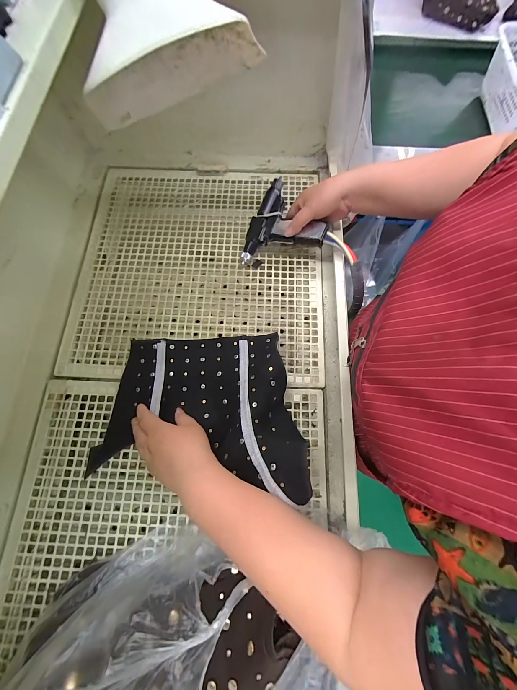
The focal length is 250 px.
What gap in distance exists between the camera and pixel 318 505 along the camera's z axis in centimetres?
36.2

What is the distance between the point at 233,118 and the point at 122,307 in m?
0.412

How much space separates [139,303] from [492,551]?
0.495 m

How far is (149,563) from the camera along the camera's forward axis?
1.036ft

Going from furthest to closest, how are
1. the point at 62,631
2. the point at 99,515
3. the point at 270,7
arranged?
the point at 270,7, the point at 99,515, the point at 62,631

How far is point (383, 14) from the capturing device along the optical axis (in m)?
0.757

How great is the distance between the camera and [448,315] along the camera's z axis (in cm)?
19.3

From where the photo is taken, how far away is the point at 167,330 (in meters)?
0.434

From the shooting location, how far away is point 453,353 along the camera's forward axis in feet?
0.582

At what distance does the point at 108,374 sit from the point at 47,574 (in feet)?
0.890

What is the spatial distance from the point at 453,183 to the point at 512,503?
0.383 metres

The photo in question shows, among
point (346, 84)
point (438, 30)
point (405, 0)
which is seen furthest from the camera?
point (405, 0)

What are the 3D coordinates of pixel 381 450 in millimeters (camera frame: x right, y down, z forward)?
(100, 86, 206)

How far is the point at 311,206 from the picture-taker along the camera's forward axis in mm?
391

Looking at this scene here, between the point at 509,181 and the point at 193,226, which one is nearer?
the point at 509,181

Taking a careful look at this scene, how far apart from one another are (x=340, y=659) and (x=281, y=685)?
0.170m

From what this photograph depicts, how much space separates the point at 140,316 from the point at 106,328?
6.0cm

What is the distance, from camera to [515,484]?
0.131m

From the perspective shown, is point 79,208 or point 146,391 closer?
point 146,391

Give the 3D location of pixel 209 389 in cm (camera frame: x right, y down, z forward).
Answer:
(-7.8, 7.1, 40.5)

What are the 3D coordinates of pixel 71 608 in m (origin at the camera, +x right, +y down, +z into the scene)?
(-0.213, 0.301, 0.289)

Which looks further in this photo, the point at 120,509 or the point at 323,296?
the point at 323,296

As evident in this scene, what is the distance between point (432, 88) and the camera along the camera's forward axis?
2.380 ft
